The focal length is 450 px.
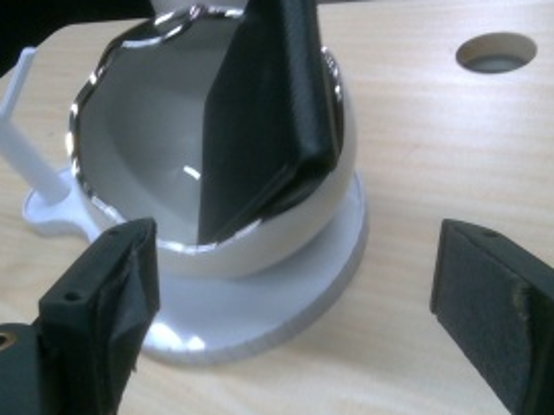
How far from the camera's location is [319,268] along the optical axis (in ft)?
0.737

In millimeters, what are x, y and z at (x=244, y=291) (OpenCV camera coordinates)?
(-17, 43, 225)

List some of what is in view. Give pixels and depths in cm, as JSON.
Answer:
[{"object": "bowl", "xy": [160, 144], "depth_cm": 23.4}]

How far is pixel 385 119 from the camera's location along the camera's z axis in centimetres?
30.6

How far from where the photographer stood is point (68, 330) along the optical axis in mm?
65

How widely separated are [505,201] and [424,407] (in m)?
0.118

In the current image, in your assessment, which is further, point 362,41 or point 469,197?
point 362,41

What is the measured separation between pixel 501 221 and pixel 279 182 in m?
0.145

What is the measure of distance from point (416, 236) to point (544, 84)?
14.1cm

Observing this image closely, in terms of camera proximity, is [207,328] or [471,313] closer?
[471,313]

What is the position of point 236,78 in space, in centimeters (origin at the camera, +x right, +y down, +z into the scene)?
(-1.8, -5.6, 19.4)

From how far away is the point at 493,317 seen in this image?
83mm

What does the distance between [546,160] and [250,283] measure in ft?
0.575

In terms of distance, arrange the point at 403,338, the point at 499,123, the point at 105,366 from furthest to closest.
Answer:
the point at 499,123, the point at 403,338, the point at 105,366

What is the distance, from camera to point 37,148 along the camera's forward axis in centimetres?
40.7

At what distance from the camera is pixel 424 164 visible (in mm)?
271

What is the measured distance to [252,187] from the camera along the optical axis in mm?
163

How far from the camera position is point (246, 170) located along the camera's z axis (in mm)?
171
